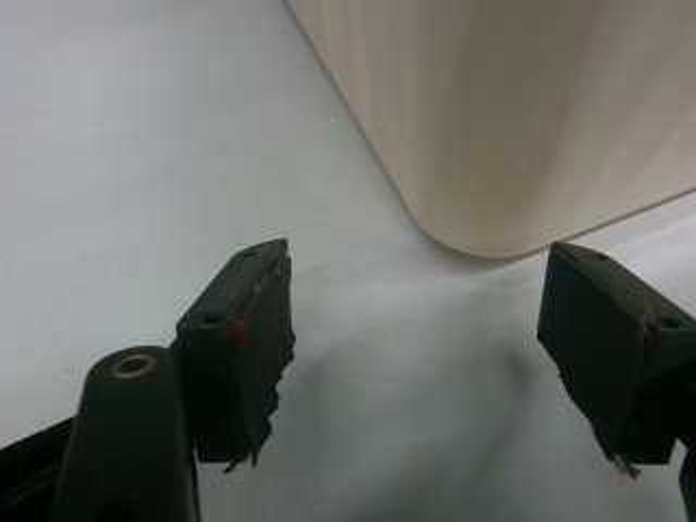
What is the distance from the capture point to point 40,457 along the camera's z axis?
0.062 metres

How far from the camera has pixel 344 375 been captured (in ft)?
0.447

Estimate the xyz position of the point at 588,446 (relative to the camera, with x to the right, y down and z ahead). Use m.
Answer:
(0.065, 0.051, 0.124)

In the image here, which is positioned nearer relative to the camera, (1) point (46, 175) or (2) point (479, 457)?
(2) point (479, 457)

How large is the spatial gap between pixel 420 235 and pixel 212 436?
0.340 ft

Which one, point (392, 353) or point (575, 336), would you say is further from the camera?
point (392, 353)

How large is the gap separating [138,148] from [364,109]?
0.088 metres

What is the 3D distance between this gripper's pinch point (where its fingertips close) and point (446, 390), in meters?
0.037

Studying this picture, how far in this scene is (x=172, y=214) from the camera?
6.56 inches

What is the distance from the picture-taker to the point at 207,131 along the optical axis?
0.187m

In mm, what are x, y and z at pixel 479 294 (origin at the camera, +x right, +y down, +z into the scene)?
(42, 11, 148)

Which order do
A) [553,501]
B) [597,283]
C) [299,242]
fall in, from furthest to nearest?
1. [299,242]
2. [553,501]
3. [597,283]

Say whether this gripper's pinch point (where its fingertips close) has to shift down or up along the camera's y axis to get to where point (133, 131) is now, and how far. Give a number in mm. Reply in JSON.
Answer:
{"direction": "up", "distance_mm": 58}

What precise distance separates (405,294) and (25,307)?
0.392ft

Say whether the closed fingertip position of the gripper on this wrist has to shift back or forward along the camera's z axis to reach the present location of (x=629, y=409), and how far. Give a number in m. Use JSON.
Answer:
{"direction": "back", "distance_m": 0.038}

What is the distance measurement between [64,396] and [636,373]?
0.145 meters

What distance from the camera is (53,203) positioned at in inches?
6.83

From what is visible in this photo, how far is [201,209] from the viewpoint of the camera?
0.167 metres

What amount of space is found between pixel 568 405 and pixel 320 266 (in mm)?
85

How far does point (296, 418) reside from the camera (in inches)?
5.16

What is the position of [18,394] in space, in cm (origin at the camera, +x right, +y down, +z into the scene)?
(-9.4, 3.8, 13.9)

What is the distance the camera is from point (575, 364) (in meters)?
0.091

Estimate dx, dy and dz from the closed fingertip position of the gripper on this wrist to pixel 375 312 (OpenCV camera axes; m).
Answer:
(-0.007, 0.008, 0.033)

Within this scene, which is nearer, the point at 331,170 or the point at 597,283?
the point at 597,283

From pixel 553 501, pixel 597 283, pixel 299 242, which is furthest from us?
pixel 299 242

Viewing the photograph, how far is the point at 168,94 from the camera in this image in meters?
0.199

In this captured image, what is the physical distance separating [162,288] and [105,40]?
0.139 meters
